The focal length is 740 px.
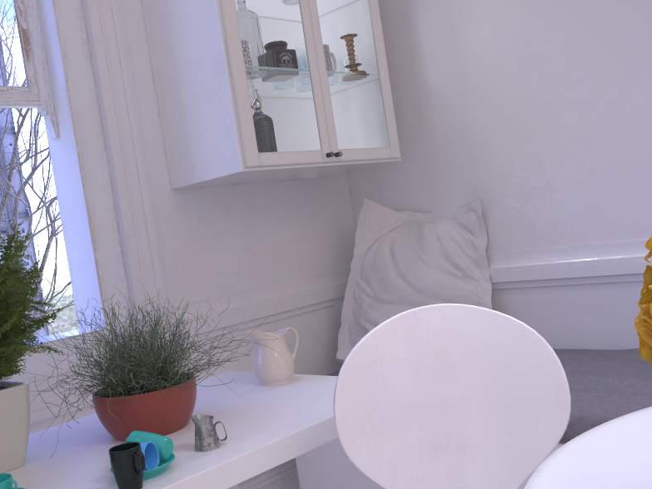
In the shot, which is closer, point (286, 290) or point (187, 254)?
point (187, 254)

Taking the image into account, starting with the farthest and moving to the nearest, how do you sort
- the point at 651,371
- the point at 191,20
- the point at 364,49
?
the point at 364,49 → the point at 191,20 → the point at 651,371

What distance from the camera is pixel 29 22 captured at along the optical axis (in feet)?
7.80

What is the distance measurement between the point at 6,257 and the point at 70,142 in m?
0.96

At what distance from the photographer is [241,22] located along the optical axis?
234cm

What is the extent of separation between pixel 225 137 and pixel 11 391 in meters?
1.10

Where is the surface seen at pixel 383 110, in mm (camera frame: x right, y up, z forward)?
(218, 512, 2833)

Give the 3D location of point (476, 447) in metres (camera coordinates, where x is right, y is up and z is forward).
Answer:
(0.29, -0.39, 1.43)

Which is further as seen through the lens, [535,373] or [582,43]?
[582,43]

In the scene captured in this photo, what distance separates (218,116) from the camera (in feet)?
7.69

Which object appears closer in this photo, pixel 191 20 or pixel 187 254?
pixel 191 20

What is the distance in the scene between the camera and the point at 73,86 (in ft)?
7.76

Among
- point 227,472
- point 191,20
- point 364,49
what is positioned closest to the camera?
point 227,472

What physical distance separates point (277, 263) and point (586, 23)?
1383 mm

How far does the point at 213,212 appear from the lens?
2.69 m

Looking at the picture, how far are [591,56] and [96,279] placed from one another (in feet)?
5.85

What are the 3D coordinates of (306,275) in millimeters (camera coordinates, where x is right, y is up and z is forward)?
(-79, -128, 3010)

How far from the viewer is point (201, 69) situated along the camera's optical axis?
237 centimetres

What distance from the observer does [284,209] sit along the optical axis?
2951 mm

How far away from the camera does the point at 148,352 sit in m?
1.65

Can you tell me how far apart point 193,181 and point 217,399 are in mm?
843

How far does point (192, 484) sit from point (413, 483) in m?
0.42

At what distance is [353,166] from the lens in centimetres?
283
